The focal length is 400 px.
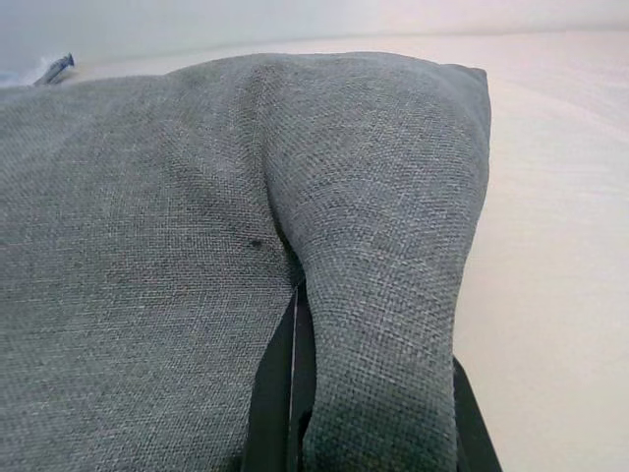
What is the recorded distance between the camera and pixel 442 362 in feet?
0.214

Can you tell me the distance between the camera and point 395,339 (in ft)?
0.215

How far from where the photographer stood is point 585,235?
27.6cm

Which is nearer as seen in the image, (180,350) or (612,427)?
(180,350)

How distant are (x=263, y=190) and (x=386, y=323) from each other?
0.220 feet

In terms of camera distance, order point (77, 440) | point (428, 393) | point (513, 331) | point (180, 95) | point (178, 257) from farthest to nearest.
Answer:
point (513, 331) > point (180, 95) > point (178, 257) > point (77, 440) > point (428, 393)

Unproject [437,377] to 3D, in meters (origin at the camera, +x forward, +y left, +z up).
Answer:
(0.064, -0.019, -0.023)

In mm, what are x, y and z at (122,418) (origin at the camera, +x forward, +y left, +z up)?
(88, 43, -41)

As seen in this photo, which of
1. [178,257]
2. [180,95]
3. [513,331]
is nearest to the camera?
[178,257]

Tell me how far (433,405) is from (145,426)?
0.063 meters

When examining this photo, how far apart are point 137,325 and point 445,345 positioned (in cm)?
7.9

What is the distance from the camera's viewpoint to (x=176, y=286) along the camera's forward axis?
111 mm

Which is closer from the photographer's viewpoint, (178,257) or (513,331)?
(178,257)

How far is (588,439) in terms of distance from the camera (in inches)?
6.60

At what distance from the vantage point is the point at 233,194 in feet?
0.396

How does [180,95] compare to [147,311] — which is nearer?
[147,311]

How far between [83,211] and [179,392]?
6.3 centimetres

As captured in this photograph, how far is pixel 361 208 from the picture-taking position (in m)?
0.085

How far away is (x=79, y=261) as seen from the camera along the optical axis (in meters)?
0.113

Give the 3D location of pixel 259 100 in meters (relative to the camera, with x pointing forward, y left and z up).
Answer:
(0.132, 0.019, 0.043)

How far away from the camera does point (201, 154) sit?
0.129 metres

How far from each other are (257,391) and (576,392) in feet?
0.591

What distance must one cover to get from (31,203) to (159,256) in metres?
0.045
